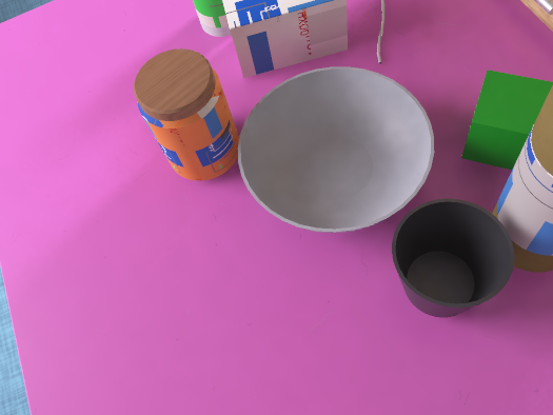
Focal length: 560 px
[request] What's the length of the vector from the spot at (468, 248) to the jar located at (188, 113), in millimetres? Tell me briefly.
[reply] About 272 mm, straight-line.
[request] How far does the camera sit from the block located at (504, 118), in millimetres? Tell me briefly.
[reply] 502 mm, roughly.
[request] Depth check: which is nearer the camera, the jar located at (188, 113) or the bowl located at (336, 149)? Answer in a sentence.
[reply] The jar sits closer.
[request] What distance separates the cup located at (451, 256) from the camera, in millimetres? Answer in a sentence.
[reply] The cup located at (451, 256) sits about 511 mm away.
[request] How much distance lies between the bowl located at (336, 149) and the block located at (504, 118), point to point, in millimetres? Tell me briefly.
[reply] 161 mm
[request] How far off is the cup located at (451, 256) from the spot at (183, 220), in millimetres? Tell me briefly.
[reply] Best guess: 262 mm.
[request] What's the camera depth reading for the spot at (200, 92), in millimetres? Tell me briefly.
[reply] 485 mm from the camera.
